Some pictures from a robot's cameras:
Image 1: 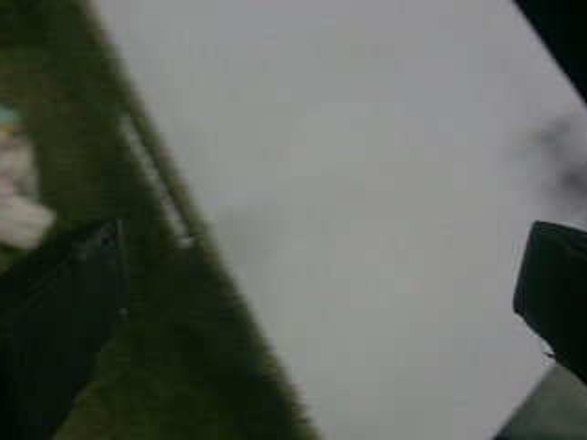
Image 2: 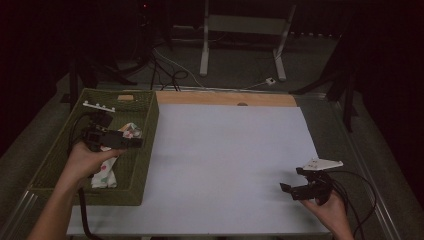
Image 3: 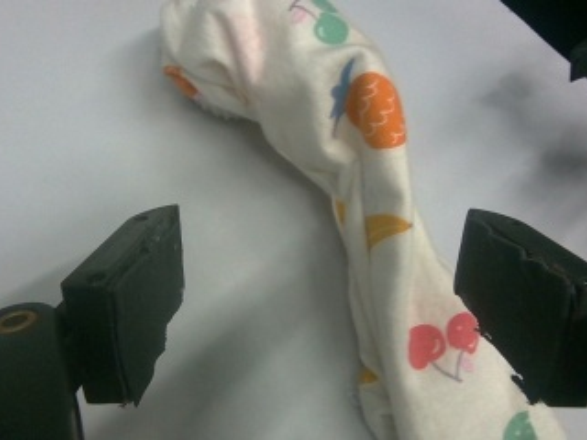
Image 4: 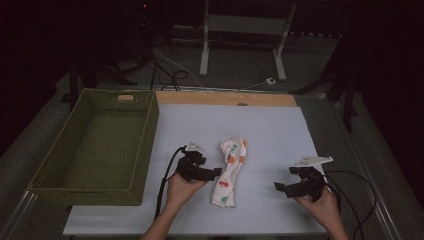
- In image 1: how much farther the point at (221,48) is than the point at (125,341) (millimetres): 101
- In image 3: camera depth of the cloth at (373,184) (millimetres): 142
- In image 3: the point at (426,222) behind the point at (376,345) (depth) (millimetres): 61
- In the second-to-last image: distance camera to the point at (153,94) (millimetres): 182
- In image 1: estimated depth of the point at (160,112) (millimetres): 293
